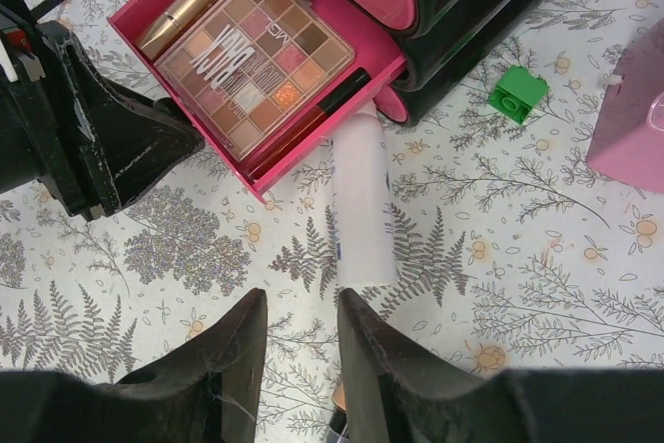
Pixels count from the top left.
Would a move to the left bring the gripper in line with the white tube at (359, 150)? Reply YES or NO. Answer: NO
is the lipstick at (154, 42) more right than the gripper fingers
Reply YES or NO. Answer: NO
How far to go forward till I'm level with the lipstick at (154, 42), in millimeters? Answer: 227
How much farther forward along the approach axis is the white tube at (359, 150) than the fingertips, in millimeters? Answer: 179
